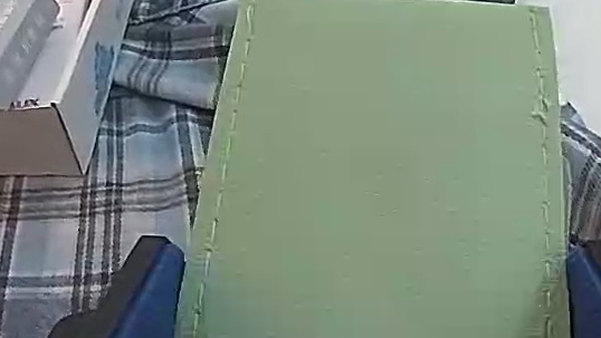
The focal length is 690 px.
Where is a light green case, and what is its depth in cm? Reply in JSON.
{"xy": [373, 293], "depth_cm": 11.4}
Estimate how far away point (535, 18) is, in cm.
14.8
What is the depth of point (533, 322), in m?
0.110
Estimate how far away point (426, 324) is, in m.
0.111
